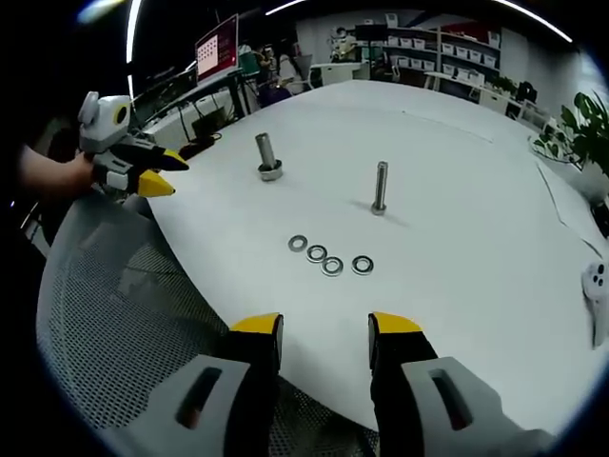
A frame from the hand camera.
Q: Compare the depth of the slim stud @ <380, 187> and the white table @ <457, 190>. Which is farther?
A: the white table
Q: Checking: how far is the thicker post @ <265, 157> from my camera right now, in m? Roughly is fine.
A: roughly 0.26 m
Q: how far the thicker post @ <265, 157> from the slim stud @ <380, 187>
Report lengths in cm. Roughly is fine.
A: roughly 16 cm
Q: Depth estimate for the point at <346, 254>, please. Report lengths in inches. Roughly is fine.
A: roughly 7 in
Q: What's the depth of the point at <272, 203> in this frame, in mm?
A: roughly 253 mm
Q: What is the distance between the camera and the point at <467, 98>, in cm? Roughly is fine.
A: roughly 269 cm
